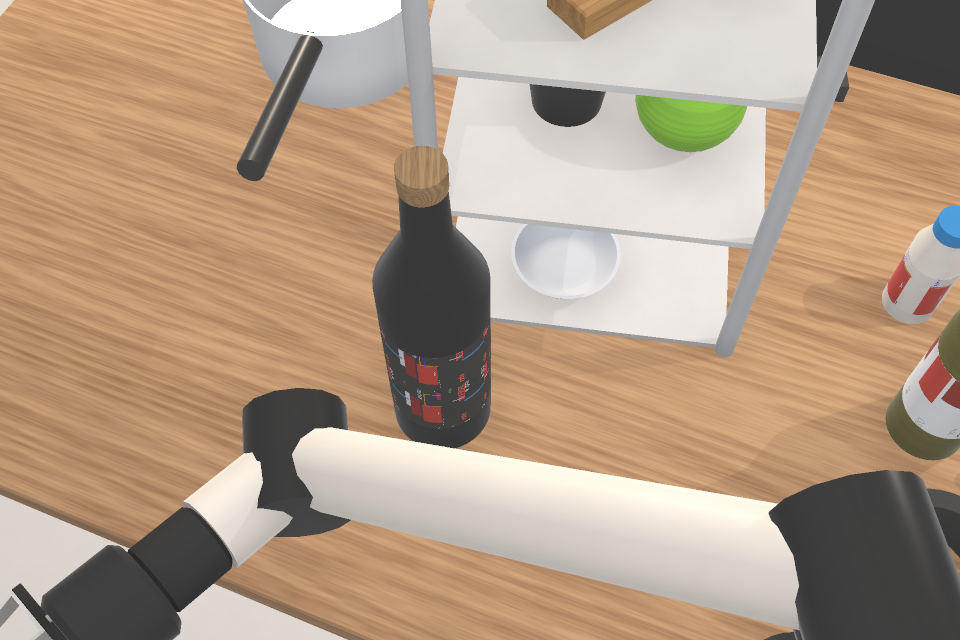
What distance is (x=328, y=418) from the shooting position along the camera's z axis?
0.68 m

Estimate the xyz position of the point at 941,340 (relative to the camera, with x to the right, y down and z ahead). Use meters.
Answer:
(0.317, 0.014, 0.738)

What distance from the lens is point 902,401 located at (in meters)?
0.81

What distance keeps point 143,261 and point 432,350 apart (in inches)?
13.89

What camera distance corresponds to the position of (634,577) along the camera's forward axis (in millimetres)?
508

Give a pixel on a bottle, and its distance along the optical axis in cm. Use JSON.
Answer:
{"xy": [434, 310], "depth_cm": 66.2}

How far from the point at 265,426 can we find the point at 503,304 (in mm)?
278

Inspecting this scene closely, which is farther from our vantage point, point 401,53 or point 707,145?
point 401,53

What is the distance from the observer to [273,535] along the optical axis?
26.40 inches

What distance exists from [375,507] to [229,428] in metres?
0.27

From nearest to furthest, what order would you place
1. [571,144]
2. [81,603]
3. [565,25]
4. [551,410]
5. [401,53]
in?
[81,603] < [565,25] < [571,144] < [551,410] < [401,53]

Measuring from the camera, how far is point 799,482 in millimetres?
816

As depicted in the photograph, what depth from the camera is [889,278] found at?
2.976 feet

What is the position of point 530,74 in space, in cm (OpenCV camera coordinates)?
(3.0, -14.5, 63.7)

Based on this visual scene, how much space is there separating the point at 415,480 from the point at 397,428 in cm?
24.9

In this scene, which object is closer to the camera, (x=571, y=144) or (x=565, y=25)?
(x=565, y=25)

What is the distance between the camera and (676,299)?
35.10 inches

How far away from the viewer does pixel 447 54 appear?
645mm
